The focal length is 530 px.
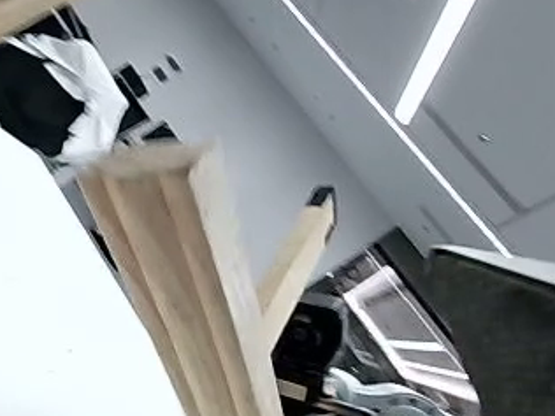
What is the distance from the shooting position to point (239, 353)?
194mm

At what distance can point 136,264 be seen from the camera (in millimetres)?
176

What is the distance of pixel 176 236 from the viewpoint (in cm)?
16.4

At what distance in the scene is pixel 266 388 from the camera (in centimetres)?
21.8

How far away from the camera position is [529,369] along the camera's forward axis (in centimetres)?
7.4

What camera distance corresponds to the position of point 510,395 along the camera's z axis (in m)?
0.078

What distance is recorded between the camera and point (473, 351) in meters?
0.087

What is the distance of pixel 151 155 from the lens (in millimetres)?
161

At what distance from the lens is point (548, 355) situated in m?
0.071
